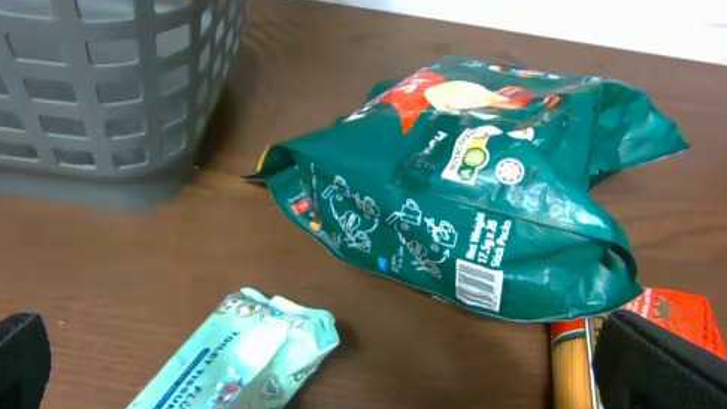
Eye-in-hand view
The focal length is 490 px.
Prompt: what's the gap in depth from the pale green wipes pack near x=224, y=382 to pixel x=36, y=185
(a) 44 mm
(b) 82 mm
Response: b

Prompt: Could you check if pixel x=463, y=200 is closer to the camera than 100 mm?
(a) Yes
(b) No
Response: b

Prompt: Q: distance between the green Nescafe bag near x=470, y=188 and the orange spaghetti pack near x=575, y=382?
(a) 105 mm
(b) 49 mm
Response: a

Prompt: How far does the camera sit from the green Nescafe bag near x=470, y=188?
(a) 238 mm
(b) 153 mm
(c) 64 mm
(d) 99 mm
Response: a

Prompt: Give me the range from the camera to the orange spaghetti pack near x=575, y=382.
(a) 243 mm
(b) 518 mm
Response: a

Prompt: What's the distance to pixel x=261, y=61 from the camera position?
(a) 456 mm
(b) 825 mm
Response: a

